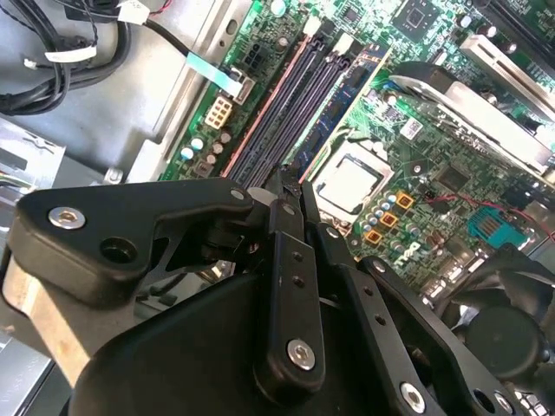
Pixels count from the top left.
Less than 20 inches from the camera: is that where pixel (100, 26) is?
Yes.
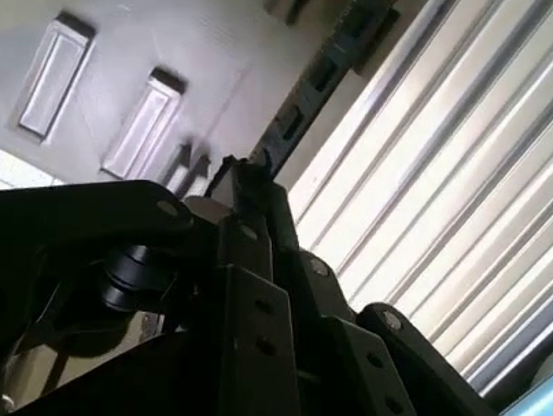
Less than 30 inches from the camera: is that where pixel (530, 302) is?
Yes.
